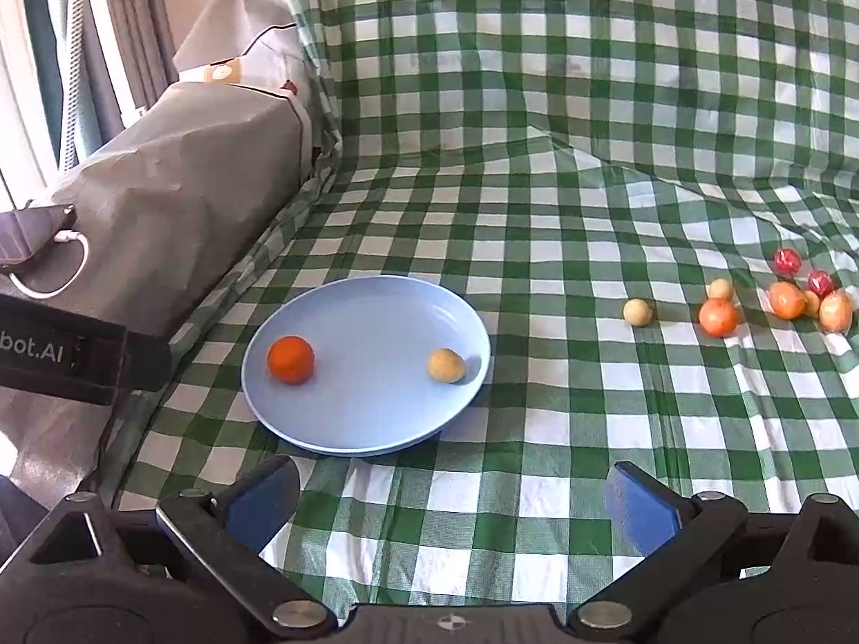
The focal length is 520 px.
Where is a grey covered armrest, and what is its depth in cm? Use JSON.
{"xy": [183, 177], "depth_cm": 43.6}
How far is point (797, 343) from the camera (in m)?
0.421
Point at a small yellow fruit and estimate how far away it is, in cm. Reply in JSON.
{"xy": [445, 363], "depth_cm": 38.9}
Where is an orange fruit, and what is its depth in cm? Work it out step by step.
Pixel: (291, 358)
Edge pixels: (290, 336), (290, 385)
Apparent span = 385 - 336 = 49 px
True span: about 4.0 cm
Distance = focal length * true span / apparent span = 520 * 4.0 / 49 = 42.4 cm
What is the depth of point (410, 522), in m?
0.323
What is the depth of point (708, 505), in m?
0.085
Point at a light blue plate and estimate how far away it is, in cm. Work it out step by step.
Pixel: (354, 419)
Edge pixels: (241, 383), (490, 350)
Apparent span = sqrt((490 - 241)^2 + (383 - 350)^2) = 251 px
True span: about 19.7 cm
Distance = focal length * true span / apparent span = 520 * 19.7 / 251 = 40.8 cm
